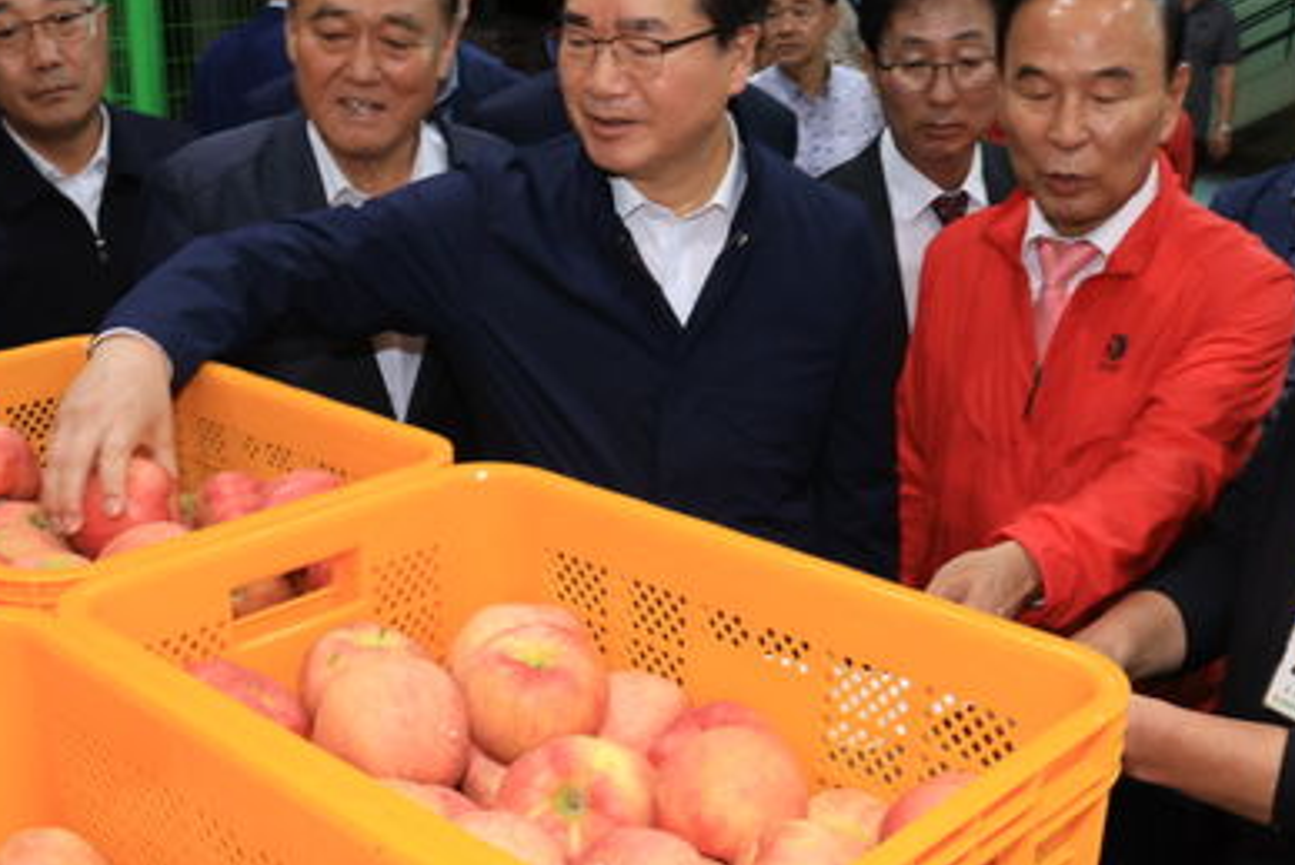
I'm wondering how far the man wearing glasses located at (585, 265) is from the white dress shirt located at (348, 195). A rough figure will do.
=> They're about 0.5 meters apart.
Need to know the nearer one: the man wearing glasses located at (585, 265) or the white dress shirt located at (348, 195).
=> Pretty sure it's the man wearing glasses.
